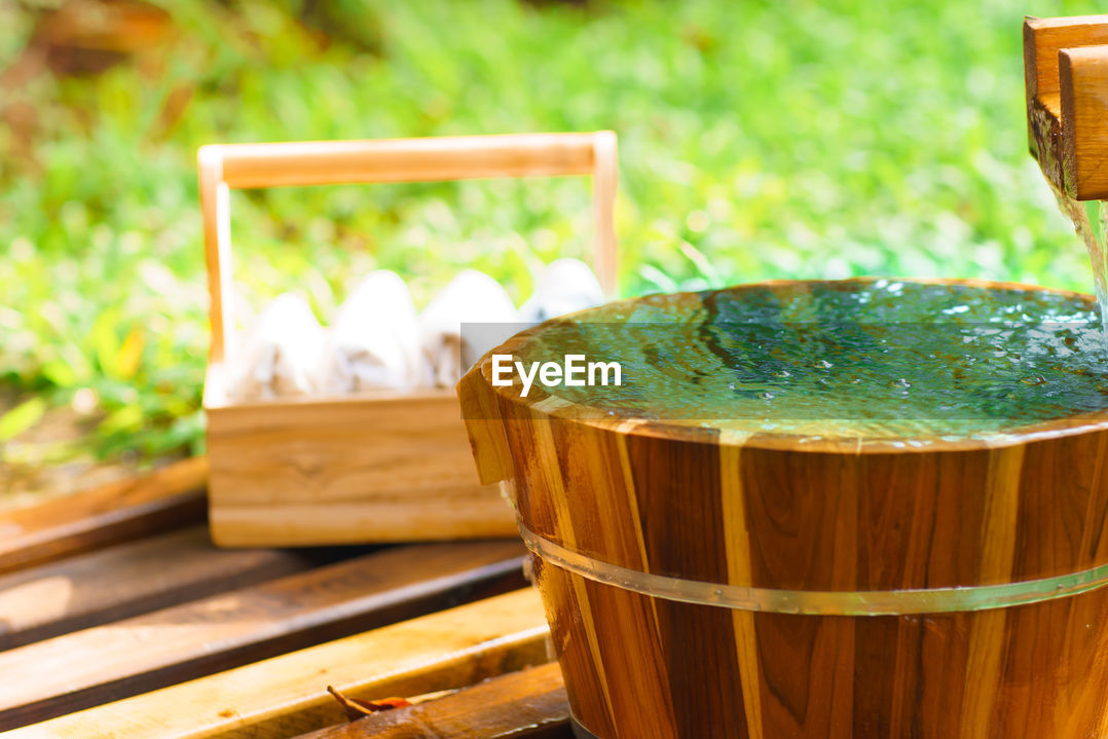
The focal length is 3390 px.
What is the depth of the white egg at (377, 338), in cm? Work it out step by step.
Edges: (378, 270), (378, 391)
Real span ≈ 7.0 cm
Apparent span = 391 - 270 = 121 px
Distance = focal length · real span / apparent span = 3390 · 7.0 / 121 = 196.1 cm
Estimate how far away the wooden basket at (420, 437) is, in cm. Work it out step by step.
Edges: (209, 291), (616, 291)
Real span ≈ 23.5 cm
Apparent span = 616 - 209 = 407 px
Distance = focal length · real span / apparent span = 3390 · 23.5 / 407 = 195.7 cm
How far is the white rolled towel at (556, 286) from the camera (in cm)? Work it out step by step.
Edges: (518, 310), (601, 286)
Real span ≈ 5.0 cm
Apparent span = √((601 - 518)² + (310 - 286)²) = 86 px
Distance = focal length · real span / apparent span = 3390 · 5.0 / 86 = 197.1 cm
